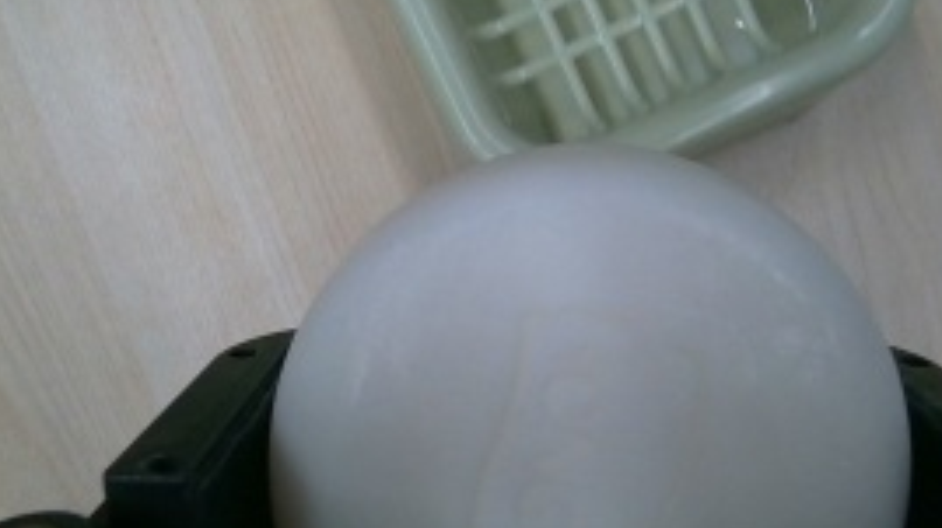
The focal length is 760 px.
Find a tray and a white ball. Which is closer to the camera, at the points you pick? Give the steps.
Tray: at (660, 8), depth ≈ 14.8 cm
White ball: at (590, 442), depth ≈ 6.5 cm
Depths: 6.5 < 14.8
Closer to the camera: white ball
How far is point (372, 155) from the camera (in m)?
0.160
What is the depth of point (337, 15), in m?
0.158
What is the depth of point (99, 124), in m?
0.161
